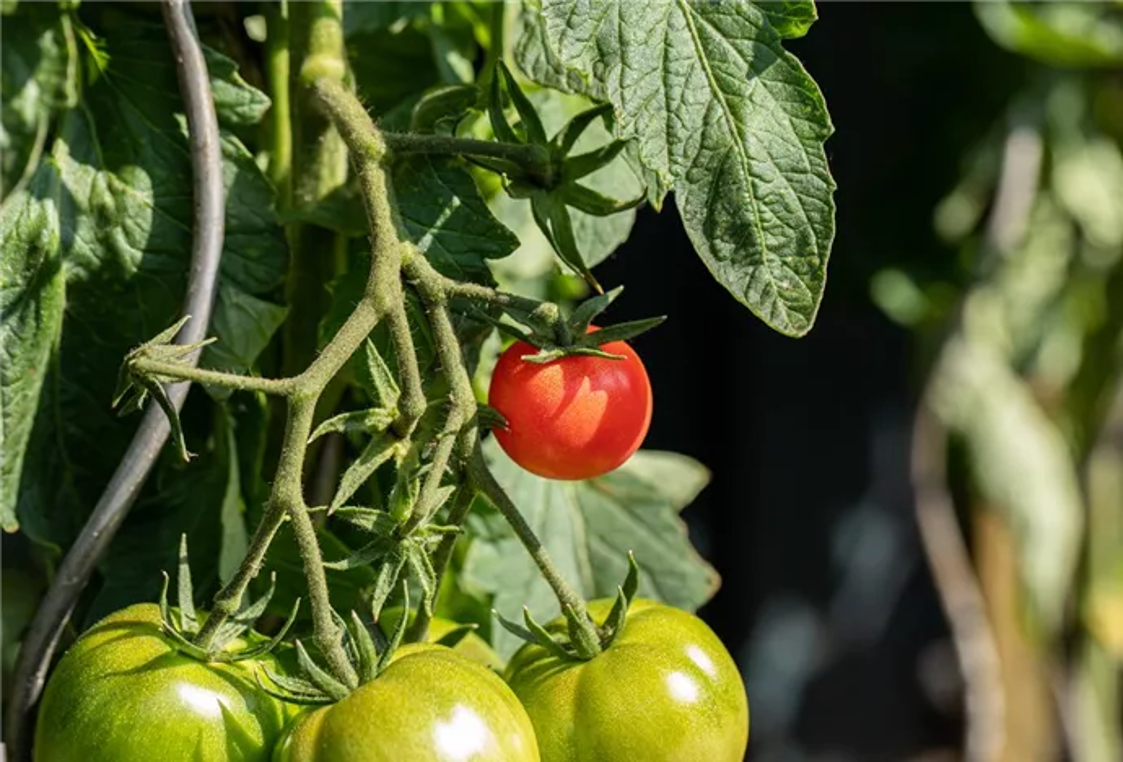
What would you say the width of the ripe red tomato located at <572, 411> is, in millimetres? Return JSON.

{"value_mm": 36}

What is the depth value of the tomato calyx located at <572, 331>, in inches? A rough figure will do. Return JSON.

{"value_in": 18}

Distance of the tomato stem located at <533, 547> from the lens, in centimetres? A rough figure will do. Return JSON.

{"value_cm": 46}

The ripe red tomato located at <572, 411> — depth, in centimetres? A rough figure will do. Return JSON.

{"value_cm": 46}

